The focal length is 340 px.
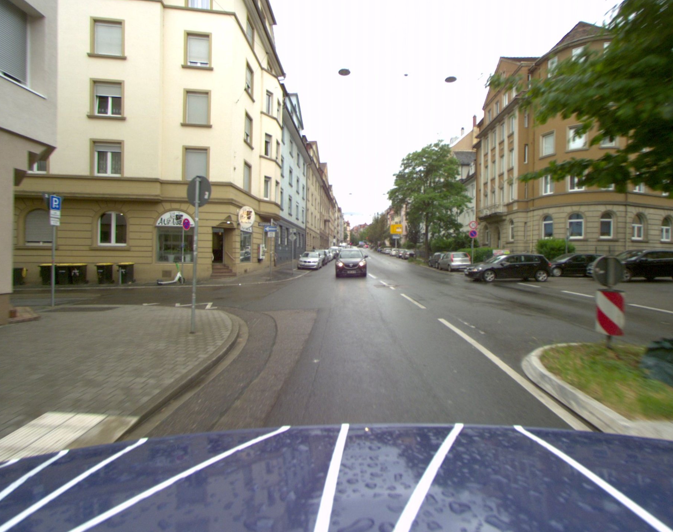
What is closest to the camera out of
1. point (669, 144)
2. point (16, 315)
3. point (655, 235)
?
point (669, 144)

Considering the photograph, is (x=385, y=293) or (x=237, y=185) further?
(x=237, y=185)

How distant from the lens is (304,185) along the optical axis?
4281 centimetres

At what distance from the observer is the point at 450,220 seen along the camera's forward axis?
34.0 m

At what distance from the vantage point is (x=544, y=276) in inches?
650

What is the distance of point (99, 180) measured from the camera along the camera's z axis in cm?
1756

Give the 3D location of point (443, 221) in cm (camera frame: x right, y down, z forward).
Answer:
(1112, -461, 3429)

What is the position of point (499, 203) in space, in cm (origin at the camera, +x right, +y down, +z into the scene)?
(1536, -591, 3105)

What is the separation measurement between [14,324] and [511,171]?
112 feet

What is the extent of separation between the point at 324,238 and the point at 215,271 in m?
52.8

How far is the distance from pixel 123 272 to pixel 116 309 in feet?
25.5

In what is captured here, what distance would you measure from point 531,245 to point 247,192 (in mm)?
23808

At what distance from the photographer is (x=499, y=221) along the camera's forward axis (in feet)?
108

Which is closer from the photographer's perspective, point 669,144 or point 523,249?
point 669,144

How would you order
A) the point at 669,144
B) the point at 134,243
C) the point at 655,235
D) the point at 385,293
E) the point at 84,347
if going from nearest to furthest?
the point at 669,144 < the point at 84,347 < the point at 385,293 < the point at 134,243 < the point at 655,235

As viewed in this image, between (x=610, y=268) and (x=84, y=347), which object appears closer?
(x=84, y=347)

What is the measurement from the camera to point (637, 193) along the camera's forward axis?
3710mm

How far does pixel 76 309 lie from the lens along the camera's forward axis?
11.4m

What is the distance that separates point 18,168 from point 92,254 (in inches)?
509

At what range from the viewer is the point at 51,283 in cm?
1736

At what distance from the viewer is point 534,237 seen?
2793cm

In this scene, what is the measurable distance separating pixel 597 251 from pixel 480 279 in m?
14.3

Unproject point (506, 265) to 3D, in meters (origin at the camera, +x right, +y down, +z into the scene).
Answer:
(8.44, -0.03, 16.44)
